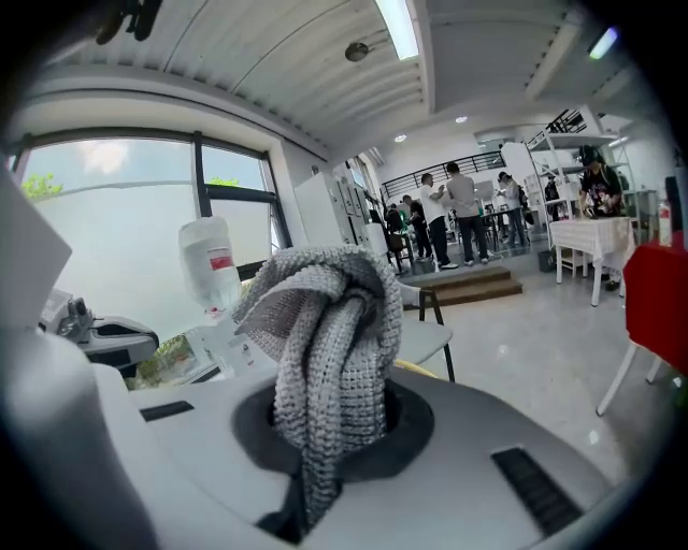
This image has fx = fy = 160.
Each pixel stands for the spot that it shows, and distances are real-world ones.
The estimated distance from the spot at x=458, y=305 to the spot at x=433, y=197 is 1.58 m.
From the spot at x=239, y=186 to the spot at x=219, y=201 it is 0.30 m.
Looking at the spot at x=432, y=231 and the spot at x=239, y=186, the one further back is the spot at x=432, y=231.
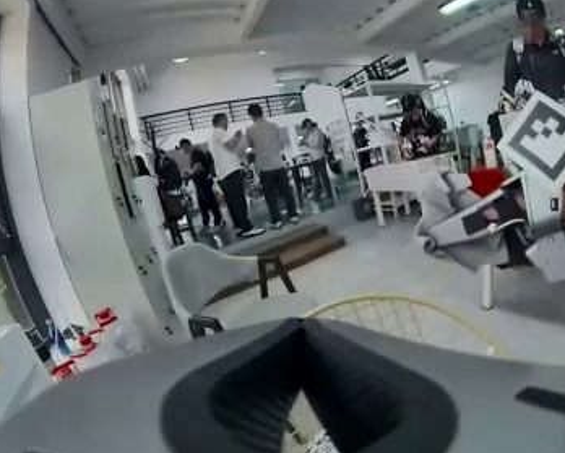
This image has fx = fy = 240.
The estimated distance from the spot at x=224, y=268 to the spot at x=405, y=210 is 2.83 m.
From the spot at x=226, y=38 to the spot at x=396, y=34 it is 2.73 m.
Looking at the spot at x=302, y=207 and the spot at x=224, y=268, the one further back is the spot at x=302, y=207.
